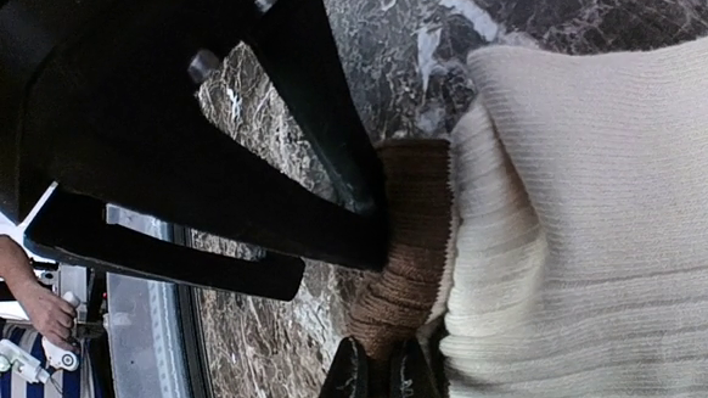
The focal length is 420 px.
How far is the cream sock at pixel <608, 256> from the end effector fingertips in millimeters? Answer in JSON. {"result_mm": 60}
